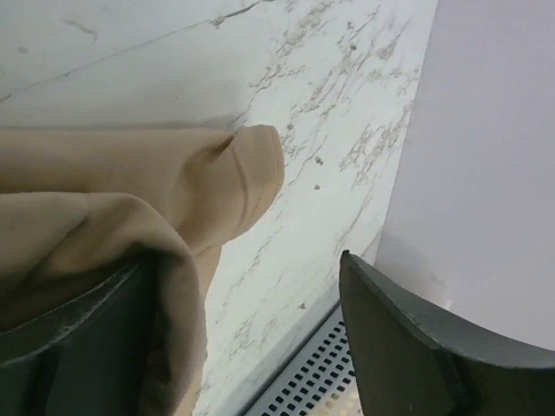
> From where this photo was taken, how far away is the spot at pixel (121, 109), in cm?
About 16.7 cm.
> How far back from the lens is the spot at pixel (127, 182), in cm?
About 14.9 cm.
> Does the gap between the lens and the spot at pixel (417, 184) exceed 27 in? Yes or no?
No.
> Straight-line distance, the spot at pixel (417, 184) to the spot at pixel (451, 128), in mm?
About 78 mm.
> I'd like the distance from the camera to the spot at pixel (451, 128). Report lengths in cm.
About 43.8 cm.
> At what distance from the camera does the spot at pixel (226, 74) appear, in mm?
About 207 mm.
